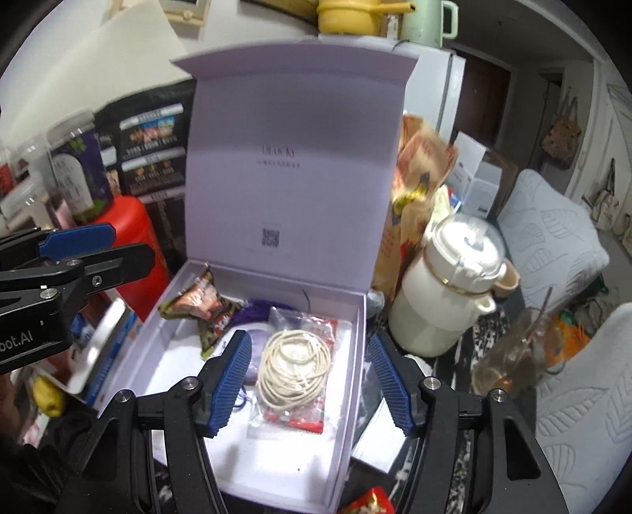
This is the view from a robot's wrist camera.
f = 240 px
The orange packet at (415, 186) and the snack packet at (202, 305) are 24.2 cm apart.
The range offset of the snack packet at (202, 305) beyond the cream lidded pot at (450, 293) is 3.9 cm.
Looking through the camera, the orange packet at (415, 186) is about 20.9 cm away.
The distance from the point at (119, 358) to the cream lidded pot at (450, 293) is 32.6 cm.
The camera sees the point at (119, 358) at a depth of 17.7 cm.
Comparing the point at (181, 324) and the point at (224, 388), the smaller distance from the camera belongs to the point at (224, 388).
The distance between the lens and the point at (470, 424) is 6.2 cm.
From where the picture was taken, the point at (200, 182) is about 23.8 cm away.
